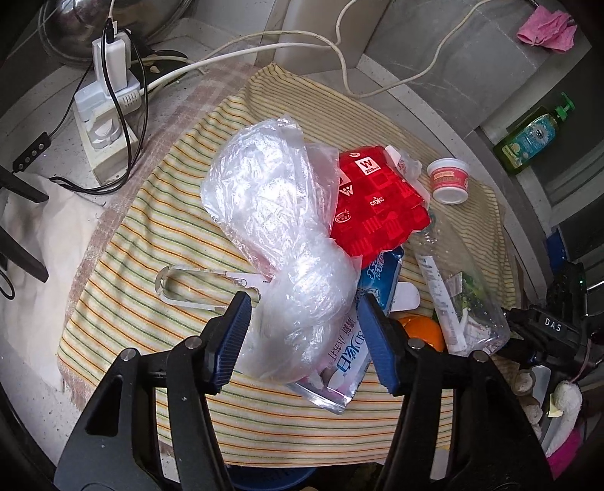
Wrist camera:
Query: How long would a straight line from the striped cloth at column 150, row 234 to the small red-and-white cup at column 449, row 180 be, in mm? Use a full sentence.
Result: distance from the striped cloth at column 150, row 234 to the small red-and-white cup at column 449, row 180 is roughly 345mm
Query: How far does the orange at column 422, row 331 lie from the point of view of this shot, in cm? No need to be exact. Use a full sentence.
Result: The orange at column 422, row 331 lies at roughly 16cm from the camera.
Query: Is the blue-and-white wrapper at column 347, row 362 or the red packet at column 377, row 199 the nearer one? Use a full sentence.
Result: Looking at the blue-and-white wrapper at column 347, row 362 and the red packet at column 377, row 199, the camera sits closer to the blue-and-white wrapper.
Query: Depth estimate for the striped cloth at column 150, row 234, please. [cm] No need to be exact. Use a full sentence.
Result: In this image, the depth of the striped cloth at column 150, row 234 is roughly 15cm.
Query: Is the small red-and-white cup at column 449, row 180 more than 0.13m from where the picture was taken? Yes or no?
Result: yes
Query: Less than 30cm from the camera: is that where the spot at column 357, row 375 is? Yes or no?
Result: yes
